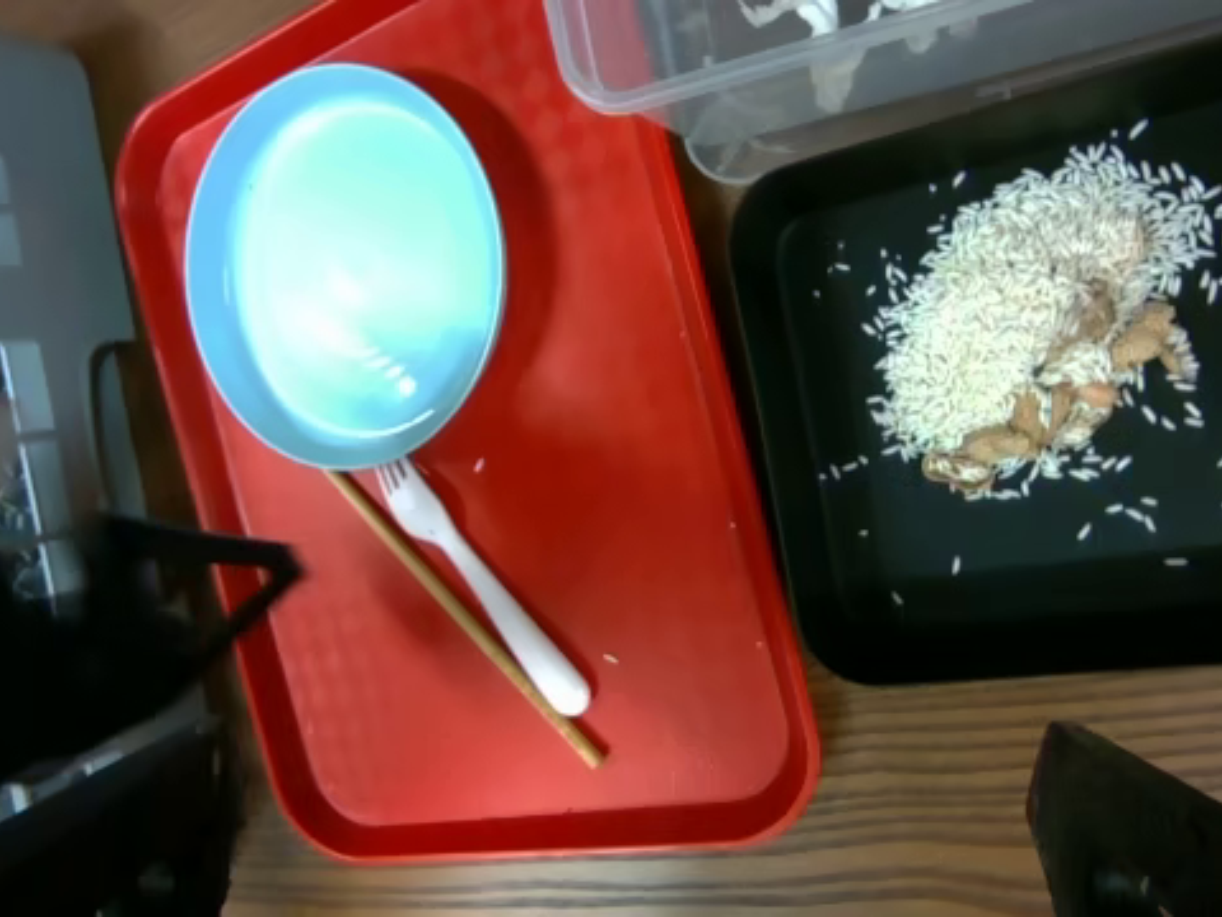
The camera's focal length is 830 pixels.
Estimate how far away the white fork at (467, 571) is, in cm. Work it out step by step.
Real span ≈ 14.9 cm
Edges: (383, 466), (580, 713)
Apparent span = sqrt((580 - 383)^2 + (713 - 466)^2) = 316 px
Distance from the camera = focal length * real span / apparent span = 830 * 14.9 / 316 = 39.1 cm
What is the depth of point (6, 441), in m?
0.276
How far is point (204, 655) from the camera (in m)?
0.265
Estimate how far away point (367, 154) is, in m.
0.386
